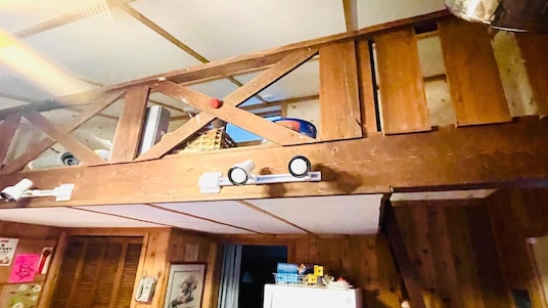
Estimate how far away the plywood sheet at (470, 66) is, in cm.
99.3
